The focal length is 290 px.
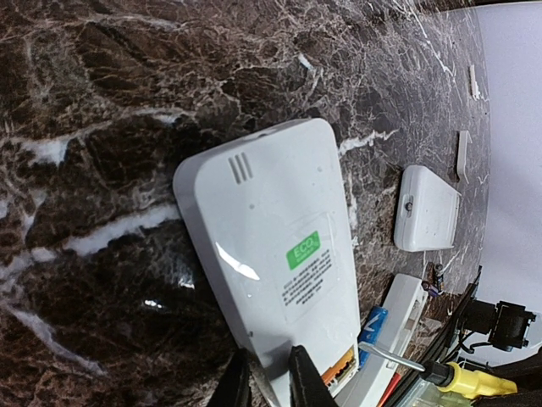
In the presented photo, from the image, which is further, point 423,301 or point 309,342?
point 423,301

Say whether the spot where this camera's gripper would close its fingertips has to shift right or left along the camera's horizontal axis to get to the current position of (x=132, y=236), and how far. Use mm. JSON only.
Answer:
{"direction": "left", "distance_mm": 37}

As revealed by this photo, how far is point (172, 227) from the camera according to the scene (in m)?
0.08

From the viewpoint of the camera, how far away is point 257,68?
0.09 metres

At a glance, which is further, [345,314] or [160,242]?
[345,314]

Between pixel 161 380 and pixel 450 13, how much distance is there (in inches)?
17.73

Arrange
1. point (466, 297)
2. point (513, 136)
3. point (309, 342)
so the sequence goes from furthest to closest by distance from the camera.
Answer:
point (513, 136)
point (466, 297)
point (309, 342)

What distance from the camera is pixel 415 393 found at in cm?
30.9

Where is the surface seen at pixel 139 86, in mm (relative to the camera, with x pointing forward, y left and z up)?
(68, 33, 31)

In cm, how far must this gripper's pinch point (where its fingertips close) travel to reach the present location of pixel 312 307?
2.4

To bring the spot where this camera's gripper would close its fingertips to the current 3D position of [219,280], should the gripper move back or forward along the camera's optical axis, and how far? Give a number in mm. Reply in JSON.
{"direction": "back", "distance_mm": 19}

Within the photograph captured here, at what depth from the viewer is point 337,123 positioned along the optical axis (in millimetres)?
122

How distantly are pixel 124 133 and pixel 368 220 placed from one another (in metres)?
0.12

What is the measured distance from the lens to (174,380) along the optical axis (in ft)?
0.27

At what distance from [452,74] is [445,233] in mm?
188

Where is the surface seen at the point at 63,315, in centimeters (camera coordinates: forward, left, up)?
(6.0, 5.3, -2.9)

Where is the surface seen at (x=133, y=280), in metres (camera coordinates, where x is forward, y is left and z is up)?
(0.073, 0.036, -0.021)

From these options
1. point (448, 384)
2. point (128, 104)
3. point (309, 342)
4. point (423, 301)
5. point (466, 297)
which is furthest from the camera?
point (466, 297)

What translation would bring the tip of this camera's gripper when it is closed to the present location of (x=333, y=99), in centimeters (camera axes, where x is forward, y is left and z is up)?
(2.6, -2.8, 10.0)

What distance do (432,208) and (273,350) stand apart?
0.15 meters

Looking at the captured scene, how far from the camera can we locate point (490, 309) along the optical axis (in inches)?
16.07

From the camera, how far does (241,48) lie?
8.7 centimetres

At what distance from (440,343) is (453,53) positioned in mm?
416

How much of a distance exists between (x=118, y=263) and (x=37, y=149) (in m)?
0.04

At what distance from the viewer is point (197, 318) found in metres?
0.09

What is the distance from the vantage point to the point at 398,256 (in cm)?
18.2

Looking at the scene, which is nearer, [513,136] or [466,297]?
[466,297]
